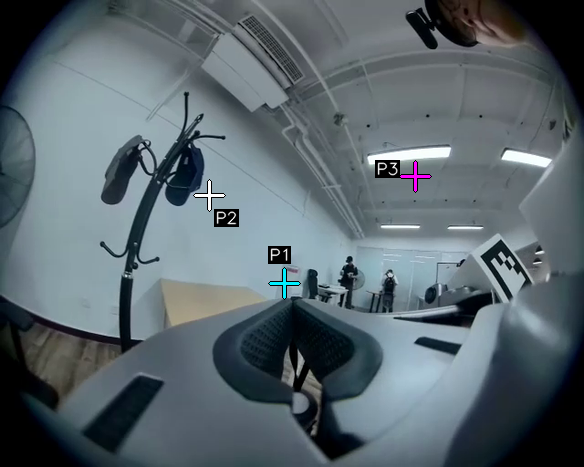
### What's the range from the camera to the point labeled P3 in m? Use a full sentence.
The estimated depth of the point labeled P3 from the camera is 2.67 meters.

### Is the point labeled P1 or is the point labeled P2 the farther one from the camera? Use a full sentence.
When the point labeled P1 and the point labeled P2 are compared by camera distance, the farther is the point labeled P1.

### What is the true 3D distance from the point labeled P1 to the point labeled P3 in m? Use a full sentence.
The estimated distance from the point labeled P3 to the point labeled P1 is 3.99 meters.

